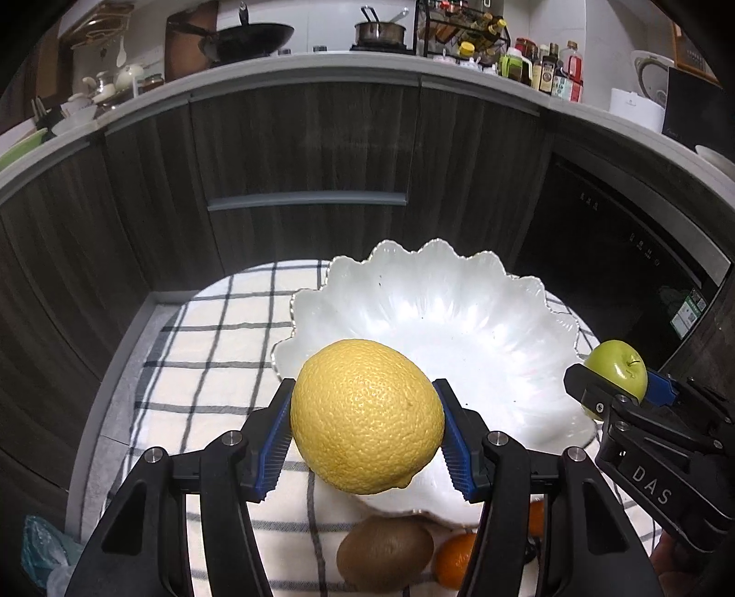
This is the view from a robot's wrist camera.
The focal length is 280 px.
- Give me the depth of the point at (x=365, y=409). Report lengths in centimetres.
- Roughly 8 centimetres.
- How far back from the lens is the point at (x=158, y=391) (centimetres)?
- Maybe 23 centimetres.
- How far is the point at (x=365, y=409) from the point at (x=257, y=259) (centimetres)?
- Close to 87 centimetres.
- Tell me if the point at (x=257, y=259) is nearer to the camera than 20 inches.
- No
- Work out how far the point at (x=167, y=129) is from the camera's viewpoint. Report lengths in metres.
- About 0.51 metres from the camera.
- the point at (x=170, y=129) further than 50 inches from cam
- No
